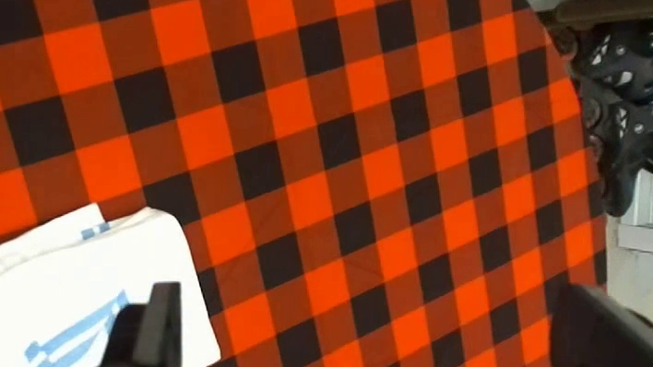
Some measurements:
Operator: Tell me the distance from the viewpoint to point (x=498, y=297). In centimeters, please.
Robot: 70.0
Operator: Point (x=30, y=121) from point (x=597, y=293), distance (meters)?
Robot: 0.389
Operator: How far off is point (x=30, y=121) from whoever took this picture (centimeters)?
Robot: 44.0
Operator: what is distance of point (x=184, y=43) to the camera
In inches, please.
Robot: 19.6
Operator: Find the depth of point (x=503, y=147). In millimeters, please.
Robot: 683
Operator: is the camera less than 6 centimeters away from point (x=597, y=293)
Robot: no
